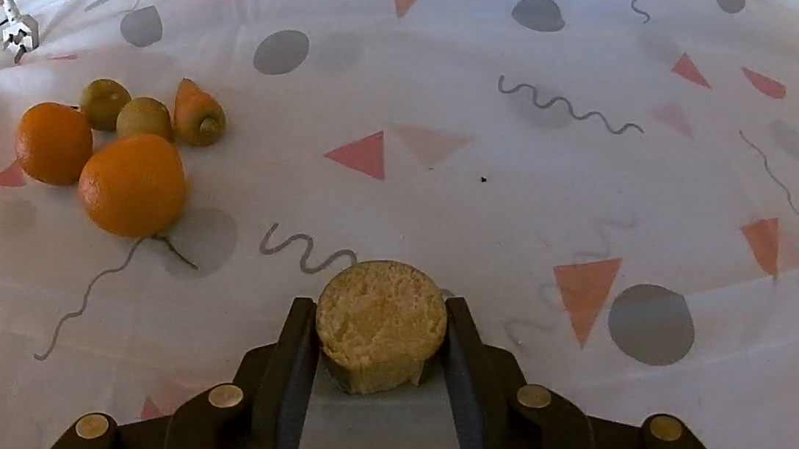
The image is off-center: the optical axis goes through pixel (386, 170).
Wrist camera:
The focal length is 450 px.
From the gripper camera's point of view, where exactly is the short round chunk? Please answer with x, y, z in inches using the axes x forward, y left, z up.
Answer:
(4.0, -0.1, -1.3)
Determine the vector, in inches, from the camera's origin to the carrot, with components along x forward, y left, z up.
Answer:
(6.8, 2.9, 1.2)
